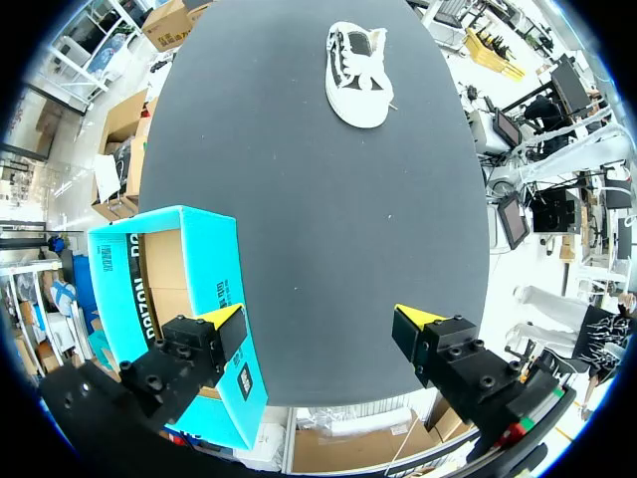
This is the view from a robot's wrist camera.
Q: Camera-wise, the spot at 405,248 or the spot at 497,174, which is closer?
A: spot at 405,248
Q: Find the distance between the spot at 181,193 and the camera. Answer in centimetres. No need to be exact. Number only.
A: 31
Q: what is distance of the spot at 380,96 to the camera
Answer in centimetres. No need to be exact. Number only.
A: 27
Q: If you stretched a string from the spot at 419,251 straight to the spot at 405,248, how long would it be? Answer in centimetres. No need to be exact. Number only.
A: 3
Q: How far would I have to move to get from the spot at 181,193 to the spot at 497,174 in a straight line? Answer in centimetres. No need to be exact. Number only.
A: 144
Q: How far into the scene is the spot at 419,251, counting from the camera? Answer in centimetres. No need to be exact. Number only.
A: 32
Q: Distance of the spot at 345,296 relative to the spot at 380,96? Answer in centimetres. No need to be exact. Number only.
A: 32
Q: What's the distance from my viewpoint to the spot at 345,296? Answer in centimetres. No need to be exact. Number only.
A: 32
